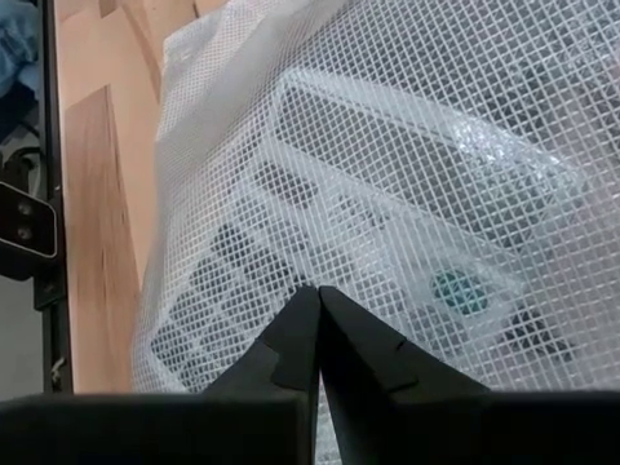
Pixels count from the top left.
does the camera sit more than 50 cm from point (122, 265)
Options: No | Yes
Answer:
No
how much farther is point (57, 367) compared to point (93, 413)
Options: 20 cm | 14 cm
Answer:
20 cm
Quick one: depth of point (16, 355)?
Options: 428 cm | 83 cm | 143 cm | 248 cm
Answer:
143 cm
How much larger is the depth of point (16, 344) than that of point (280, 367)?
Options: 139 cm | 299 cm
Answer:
139 cm
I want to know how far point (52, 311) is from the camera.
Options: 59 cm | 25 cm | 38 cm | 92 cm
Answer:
25 cm
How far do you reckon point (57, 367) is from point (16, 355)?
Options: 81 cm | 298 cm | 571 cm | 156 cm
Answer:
156 cm
